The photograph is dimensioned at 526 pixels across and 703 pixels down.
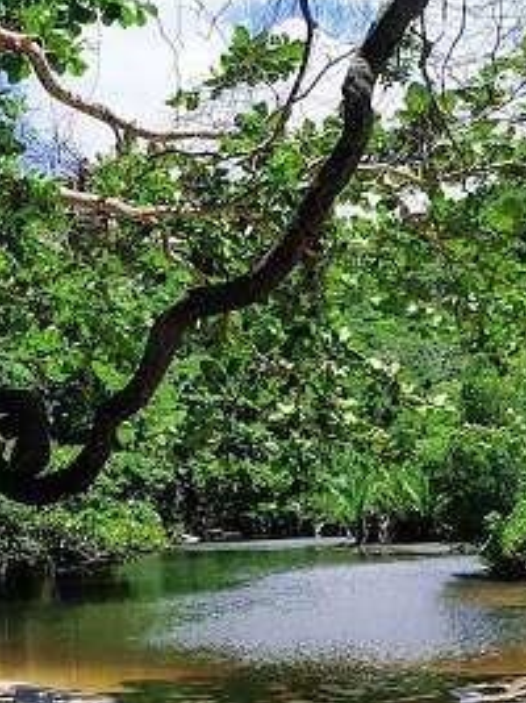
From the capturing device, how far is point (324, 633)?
18.0 metres

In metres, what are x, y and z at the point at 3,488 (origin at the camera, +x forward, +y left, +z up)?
(4.37, 0.85, -0.45)

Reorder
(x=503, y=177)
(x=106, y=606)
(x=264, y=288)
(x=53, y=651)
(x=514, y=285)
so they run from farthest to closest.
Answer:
(x=106, y=606) > (x=53, y=651) > (x=514, y=285) > (x=503, y=177) > (x=264, y=288)

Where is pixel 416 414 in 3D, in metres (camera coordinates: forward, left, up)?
(9.97, -1.12, -0.46)

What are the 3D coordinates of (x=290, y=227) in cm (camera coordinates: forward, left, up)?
(402, -8, 37)

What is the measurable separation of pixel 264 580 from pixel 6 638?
348 inches

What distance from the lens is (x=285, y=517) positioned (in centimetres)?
4684

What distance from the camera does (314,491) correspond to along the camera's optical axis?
13.4 m

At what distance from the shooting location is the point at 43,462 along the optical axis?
4416 mm

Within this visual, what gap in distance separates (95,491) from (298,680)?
1474cm

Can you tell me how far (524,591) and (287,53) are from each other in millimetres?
15378

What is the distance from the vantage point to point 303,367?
952 cm

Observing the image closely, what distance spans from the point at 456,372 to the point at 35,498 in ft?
89.0

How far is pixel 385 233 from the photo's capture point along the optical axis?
327 inches

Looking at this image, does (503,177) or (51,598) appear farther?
(51,598)

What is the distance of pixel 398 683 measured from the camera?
13.5 metres

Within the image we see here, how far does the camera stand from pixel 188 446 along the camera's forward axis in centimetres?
914

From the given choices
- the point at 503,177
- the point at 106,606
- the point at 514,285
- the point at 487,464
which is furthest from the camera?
the point at 487,464

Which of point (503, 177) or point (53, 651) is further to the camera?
point (53, 651)

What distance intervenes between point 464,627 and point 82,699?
6440 mm

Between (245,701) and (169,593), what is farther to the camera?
(169,593)

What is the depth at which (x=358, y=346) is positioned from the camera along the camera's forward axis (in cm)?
955

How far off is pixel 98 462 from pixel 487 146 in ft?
13.3
